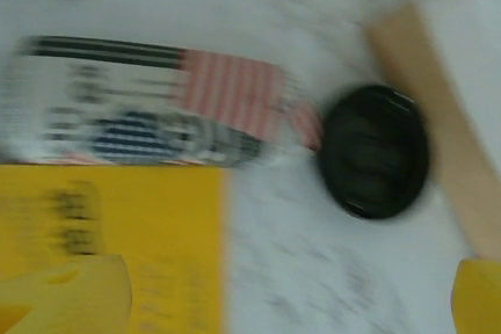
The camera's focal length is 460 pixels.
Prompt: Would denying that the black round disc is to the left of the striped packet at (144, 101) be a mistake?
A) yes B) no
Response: B)

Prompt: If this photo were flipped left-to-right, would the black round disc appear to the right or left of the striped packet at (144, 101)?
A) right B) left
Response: B)

